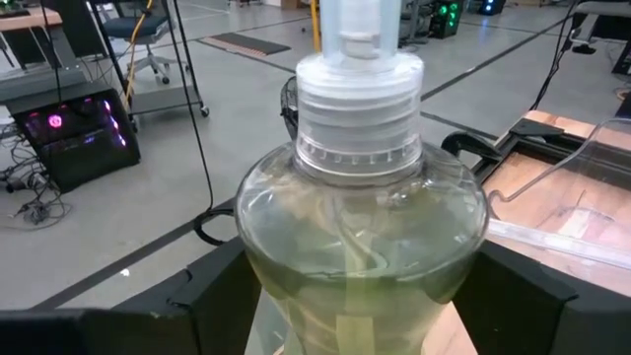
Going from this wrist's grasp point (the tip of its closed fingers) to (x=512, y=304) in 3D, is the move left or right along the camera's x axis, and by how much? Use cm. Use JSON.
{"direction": "right", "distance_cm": 3.2}

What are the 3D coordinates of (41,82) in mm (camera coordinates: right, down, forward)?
(-1459, -519, 1667)

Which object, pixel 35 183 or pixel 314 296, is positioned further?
pixel 35 183

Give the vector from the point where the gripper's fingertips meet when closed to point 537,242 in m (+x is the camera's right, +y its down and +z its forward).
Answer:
(0.218, 0.045, 0.218)

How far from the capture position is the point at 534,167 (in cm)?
43.1

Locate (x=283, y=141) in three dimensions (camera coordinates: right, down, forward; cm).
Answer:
(-23.6, -26.7, 218.9)

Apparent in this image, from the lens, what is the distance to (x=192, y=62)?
3592 mm

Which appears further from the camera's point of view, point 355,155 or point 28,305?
point 28,305

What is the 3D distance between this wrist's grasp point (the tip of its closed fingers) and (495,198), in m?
0.342

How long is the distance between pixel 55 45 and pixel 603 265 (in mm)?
2337

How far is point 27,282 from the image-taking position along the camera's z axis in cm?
130.3

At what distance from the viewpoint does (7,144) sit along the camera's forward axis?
6.274 feet

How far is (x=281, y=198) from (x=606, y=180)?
0.493m

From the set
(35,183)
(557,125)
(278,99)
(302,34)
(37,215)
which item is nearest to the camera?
(557,125)

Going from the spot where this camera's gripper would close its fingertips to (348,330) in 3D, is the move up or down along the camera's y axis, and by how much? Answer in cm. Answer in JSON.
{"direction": "down", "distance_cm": 1.9}

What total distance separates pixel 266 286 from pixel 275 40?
456.3 centimetres

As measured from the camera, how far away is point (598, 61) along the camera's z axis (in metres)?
3.462

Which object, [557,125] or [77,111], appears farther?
[77,111]

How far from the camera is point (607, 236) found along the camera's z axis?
1.082 feet

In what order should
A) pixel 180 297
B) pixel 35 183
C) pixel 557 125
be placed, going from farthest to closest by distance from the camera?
pixel 35 183 → pixel 557 125 → pixel 180 297

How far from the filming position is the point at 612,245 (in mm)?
321

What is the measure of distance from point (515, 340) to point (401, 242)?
0.032 m

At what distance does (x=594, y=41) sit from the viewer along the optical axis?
0.742 m

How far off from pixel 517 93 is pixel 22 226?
12.102ft

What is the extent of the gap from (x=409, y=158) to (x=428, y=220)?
16 millimetres

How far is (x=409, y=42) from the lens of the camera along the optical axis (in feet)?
13.753

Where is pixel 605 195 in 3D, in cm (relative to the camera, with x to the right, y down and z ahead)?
(34.8, 1.8, 38.1)
